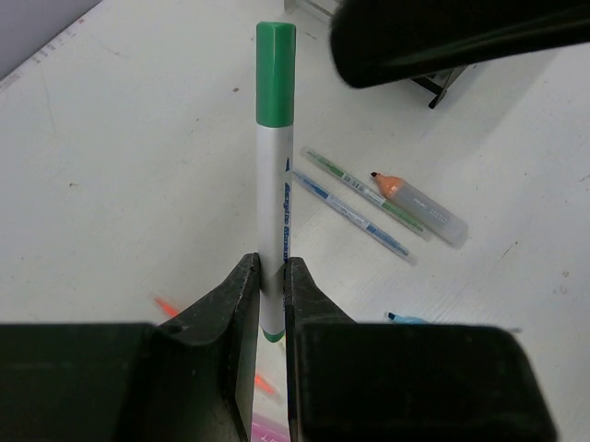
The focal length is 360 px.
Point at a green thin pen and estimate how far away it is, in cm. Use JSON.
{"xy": [398, 214], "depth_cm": 34.9}
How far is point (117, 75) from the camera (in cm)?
42.8
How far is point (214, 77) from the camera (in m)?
0.417
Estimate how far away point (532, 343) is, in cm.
30.9
